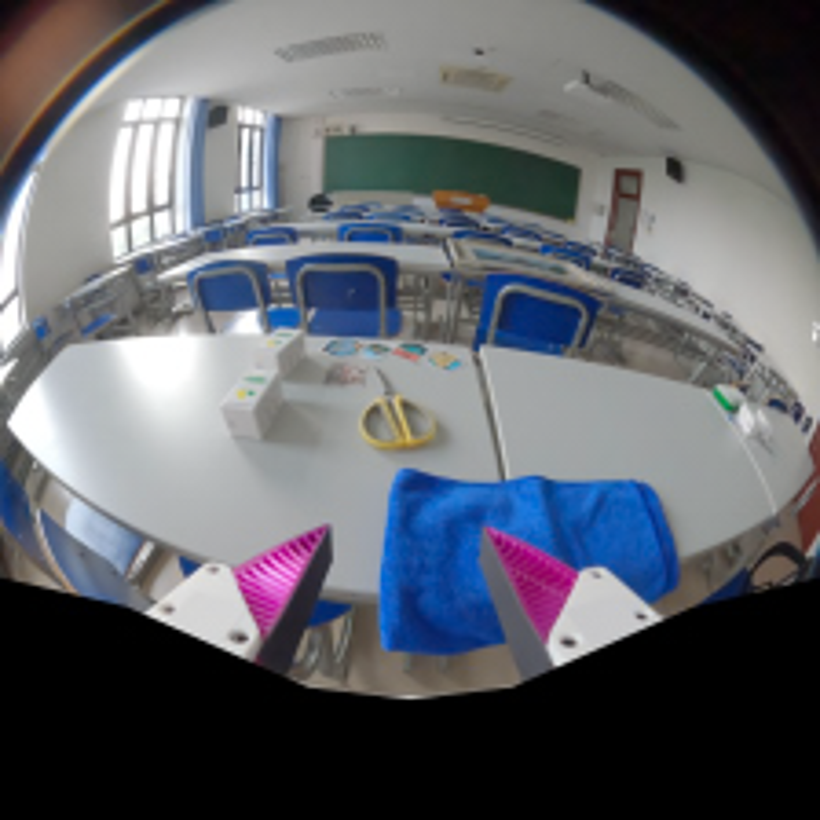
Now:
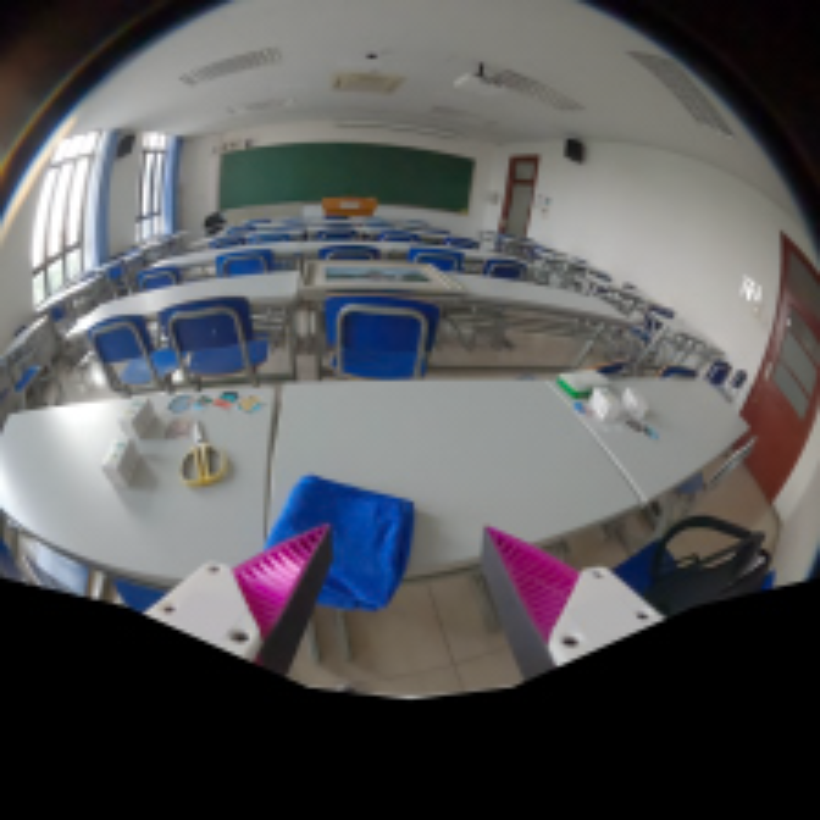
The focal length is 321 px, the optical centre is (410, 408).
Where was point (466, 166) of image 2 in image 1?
[573, 174]
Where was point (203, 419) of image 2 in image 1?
[382, 367]
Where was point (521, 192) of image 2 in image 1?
[626, 206]
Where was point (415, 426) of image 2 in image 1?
[629, 413]
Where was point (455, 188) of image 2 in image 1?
[562, 195]
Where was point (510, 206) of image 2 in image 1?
[616, 220]
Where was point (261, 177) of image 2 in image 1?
[368, 163]
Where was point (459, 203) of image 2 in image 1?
[566, 210]
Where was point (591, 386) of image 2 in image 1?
[739, 401]
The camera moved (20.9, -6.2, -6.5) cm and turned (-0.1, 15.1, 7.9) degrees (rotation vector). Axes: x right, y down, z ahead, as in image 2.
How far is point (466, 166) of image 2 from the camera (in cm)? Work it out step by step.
Match in image 1: (573, 174)
Lens distortion: too large to triangulate
Estimated depth ≈ 555.7 cm
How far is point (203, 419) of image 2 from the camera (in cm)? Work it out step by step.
Match in image 1: (382, 367)
Lens distortion: too large to triangulate
Estimated depth ≈ 48.8 cm
